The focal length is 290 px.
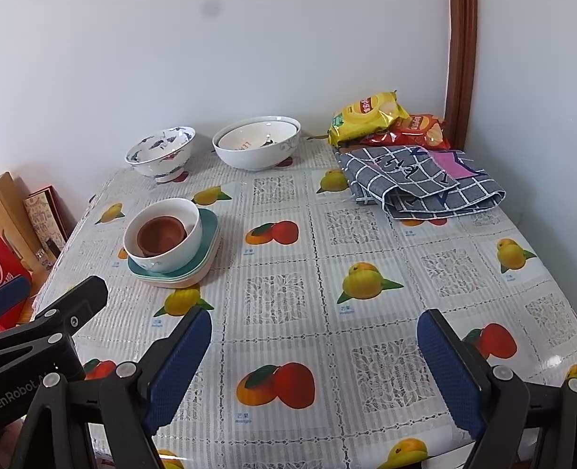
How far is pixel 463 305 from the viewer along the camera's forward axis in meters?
0.311

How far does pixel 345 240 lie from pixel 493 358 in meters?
0.267

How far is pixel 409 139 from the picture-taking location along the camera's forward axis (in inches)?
22.22

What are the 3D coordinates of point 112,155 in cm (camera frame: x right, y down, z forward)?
(-51.9, -22.7, 71.9)

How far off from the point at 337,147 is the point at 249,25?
0.366m

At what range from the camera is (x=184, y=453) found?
225mm

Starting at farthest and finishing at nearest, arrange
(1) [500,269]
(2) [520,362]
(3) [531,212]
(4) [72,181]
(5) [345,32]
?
(4) [72,181], (5) [345,32], (3) [531,212], (1) [500,269], (2) [520,362]

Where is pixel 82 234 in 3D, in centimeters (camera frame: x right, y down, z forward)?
(-45.8, 0.0, 52.7)

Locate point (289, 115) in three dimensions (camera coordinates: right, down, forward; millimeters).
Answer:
(-1, -302, 700)

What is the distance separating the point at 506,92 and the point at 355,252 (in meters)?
0.523

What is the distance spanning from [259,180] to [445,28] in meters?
0.625

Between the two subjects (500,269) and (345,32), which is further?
(345,32)

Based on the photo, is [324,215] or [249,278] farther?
[324,215]

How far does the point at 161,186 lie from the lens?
62.3 centimetres

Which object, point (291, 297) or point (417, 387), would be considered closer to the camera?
point (417, 387)

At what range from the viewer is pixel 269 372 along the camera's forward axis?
29.2 cm

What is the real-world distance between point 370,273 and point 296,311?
11.3 cm

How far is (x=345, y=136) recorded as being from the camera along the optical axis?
60.5 centimetres

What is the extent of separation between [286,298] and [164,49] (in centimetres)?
63.9

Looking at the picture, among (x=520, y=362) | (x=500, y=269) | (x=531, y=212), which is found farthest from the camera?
(x=531, y=212)

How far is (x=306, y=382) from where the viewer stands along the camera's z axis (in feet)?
0.913

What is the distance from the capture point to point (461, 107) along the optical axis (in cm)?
63.3

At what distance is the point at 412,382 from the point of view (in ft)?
0.846
